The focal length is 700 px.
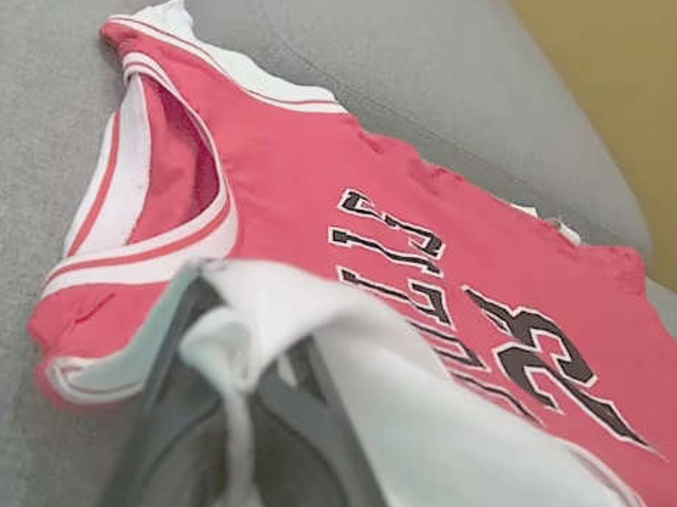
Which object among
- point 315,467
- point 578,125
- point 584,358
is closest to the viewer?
point 315,467

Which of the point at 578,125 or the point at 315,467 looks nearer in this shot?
the point at 315,467

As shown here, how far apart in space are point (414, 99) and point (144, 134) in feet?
1.395

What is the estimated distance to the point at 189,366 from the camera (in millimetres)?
82

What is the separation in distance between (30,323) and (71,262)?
0.094ft

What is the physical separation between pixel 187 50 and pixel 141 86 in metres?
0.068

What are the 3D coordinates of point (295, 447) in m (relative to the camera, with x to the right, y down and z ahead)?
(-0.005, 0.021, 0.076)

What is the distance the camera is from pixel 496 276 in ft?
1.330

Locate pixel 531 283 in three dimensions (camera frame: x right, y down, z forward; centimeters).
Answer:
(11.0, 1.7, 43.0)

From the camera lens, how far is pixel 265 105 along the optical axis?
0.388 meters

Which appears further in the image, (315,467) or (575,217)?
(575,217)

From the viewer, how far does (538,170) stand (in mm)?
745

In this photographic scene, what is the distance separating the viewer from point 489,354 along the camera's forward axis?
33.4cm

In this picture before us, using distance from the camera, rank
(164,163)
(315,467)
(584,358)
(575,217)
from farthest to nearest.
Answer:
(575,217) → (584,358) → (164,163) → (315,467)

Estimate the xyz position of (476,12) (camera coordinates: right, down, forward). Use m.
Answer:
(0.177, -0.316, 0.945)

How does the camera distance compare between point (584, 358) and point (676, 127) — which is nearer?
point (584, 358)

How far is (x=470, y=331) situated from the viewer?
34.0 centimetres

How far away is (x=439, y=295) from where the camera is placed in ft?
1.132

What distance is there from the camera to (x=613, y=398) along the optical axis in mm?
374

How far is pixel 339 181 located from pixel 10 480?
23.6cm

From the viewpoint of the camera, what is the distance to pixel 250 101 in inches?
14.99

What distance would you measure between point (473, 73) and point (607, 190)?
0.665 feet

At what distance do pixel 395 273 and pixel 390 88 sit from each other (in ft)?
1.181
